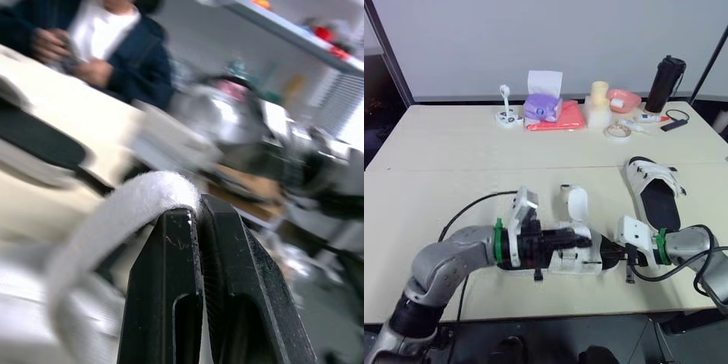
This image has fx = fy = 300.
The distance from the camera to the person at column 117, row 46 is 1.061 m.
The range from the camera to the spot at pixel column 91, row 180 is 0.244 m.
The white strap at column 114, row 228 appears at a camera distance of 0.079 m.
